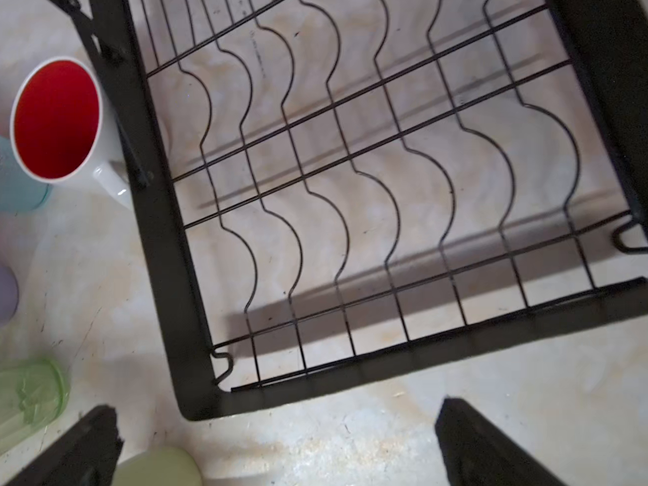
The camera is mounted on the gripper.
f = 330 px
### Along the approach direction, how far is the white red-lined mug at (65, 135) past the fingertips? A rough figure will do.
Around 22 cm.

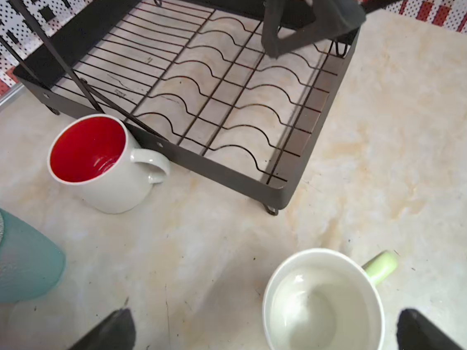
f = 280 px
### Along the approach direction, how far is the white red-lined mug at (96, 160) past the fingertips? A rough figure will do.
Around 25 cm.

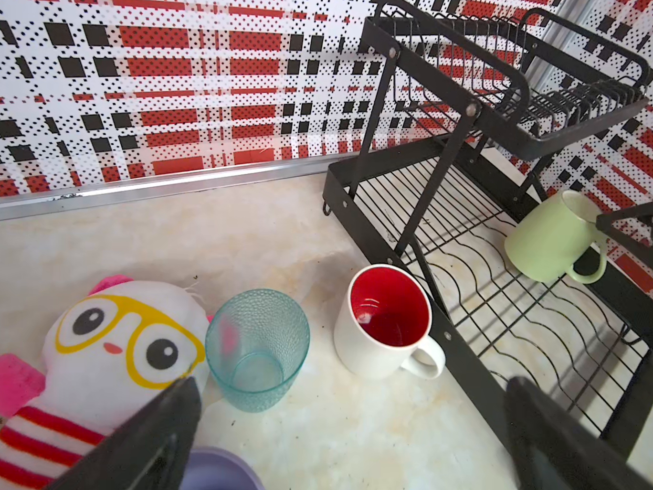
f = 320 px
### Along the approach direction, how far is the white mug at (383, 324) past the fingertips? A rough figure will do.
Around 22 cm.

